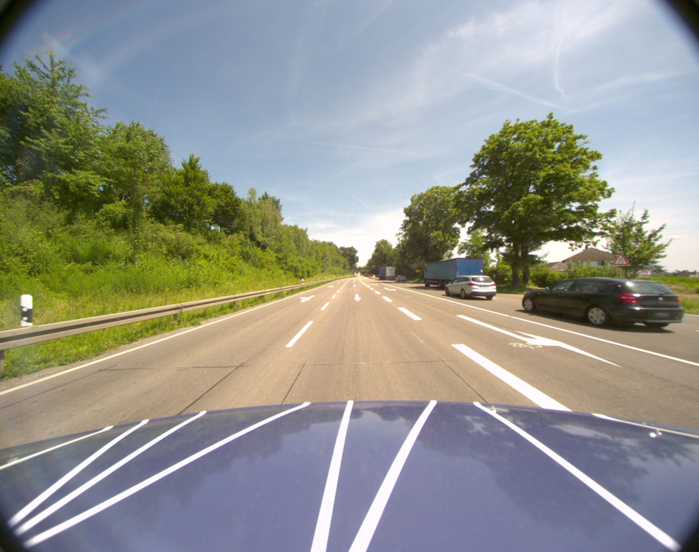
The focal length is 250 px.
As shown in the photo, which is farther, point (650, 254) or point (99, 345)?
point (650, 254)

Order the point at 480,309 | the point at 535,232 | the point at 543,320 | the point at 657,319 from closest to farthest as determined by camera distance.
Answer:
the point at 657,319, the point at 543,320, the point at 480,309, the point at 535,232

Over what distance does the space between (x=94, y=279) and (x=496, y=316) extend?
56.0 feet

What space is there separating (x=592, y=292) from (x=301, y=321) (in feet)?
30.3

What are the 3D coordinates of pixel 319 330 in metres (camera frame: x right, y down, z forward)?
(-0.98, 1.61, 7.65)

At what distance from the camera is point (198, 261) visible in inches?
802

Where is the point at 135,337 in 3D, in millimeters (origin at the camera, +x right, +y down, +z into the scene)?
(-5777, 1563, 6594)

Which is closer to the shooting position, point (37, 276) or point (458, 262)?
point (37, 276)

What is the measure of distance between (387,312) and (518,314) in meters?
5.18

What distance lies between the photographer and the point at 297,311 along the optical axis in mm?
11757

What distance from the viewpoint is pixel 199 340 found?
6.90 meters

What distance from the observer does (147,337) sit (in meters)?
6.92

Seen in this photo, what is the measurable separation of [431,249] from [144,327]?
4514 centimetres

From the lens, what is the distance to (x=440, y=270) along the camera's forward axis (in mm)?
27335

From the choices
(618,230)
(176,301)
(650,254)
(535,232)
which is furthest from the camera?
(535,232)

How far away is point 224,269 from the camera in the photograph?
21.7 m

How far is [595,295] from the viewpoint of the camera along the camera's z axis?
7.20 m

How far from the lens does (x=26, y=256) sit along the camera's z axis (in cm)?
1146

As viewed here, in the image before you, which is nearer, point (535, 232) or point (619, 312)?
point (619, 312)

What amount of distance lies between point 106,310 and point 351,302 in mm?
10839

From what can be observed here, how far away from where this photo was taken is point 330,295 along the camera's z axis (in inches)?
824

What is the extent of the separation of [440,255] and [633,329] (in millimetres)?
41101

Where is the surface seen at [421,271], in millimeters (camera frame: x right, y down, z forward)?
(18436, -1831, 64074)
